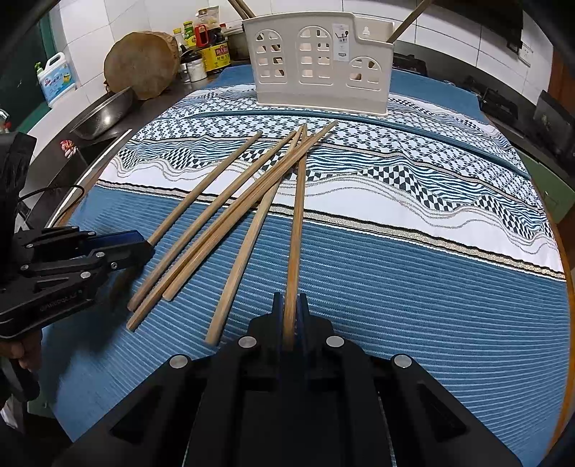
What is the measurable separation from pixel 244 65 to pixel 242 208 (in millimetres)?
561

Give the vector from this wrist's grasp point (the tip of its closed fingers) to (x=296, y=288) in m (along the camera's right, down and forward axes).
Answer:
(0.005, -0.009, 0.004)

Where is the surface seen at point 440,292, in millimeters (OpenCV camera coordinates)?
(103, 32, 121)

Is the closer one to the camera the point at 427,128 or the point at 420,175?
the point at 420,175

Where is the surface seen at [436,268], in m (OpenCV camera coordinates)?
(0.106, 0.017, 0.130)

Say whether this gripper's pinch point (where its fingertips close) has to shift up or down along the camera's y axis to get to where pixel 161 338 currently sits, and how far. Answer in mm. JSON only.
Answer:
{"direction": "down", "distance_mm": 28}

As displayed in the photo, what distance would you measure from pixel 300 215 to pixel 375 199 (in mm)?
64

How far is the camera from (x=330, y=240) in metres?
0.15

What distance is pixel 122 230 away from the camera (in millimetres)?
182

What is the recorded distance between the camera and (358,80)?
0.688 ft

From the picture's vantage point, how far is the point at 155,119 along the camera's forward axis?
0.33m

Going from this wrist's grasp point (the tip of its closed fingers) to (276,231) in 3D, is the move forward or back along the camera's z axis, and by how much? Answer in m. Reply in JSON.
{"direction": "forward", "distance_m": 0.031}

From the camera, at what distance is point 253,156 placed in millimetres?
214

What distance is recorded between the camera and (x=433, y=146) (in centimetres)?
20.2

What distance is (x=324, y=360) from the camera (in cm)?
7.0

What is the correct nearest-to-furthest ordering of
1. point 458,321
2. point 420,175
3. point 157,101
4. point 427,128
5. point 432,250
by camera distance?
point 458,321 → point 432,250 → point 420,175 → point 427,128 → point 157,101

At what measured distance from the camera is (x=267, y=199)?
6.83 inches

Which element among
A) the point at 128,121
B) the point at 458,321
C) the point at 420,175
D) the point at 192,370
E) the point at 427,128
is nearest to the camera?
the point at 192,370

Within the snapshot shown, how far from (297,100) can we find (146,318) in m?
0.31

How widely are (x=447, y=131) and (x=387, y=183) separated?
6.89 inches

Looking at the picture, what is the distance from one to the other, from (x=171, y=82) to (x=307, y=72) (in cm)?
64.1

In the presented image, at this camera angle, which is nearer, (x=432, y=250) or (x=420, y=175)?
(x=432, y=250)

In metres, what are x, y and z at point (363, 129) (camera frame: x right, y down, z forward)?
(0.091, -0.136, 0.226)

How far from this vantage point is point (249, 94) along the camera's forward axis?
0.32 metres

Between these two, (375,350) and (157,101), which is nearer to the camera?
(375,350)

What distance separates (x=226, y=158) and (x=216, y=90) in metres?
0.31

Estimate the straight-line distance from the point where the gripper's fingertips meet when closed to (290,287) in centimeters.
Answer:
1.1
